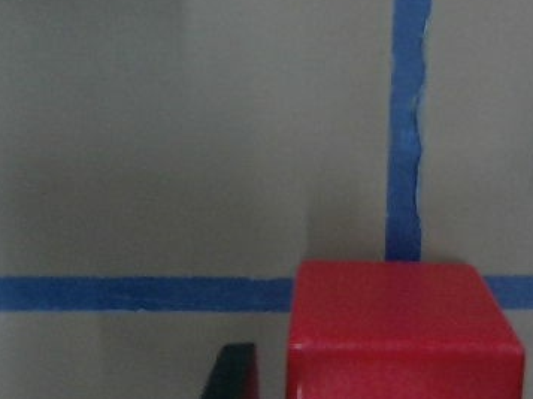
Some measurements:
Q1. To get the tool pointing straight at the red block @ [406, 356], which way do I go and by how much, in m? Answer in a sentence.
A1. I'd say 0.001 m left and 0.012 m up.

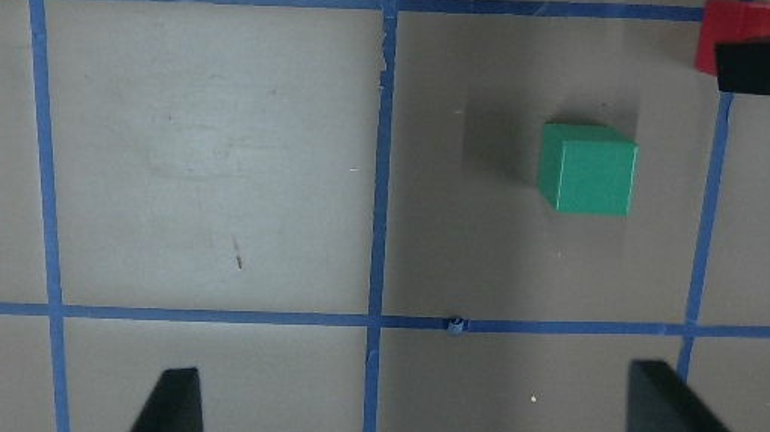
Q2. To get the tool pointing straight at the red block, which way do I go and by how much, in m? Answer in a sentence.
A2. I'd say 0.223 m right and 0.093 m up.

